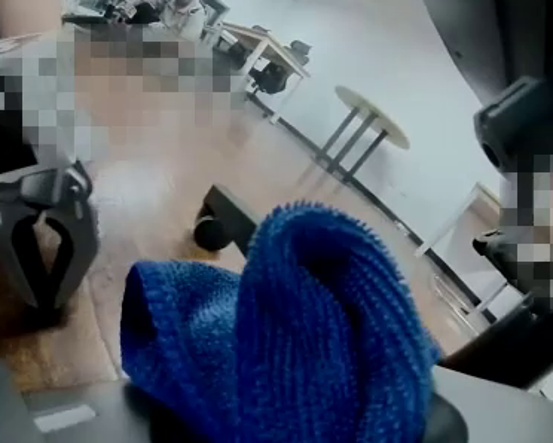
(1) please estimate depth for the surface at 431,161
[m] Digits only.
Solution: 2.07
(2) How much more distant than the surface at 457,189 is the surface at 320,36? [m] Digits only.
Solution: 0.70
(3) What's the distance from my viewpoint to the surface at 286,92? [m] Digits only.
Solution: 2.88
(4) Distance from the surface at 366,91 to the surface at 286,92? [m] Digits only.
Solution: 1.08
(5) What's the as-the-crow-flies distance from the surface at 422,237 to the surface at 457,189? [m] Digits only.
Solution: 0.65
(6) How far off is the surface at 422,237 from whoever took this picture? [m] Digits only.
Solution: 2.14
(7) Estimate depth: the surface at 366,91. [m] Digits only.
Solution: 2.39
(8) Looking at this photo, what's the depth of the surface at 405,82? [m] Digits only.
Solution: 2.16
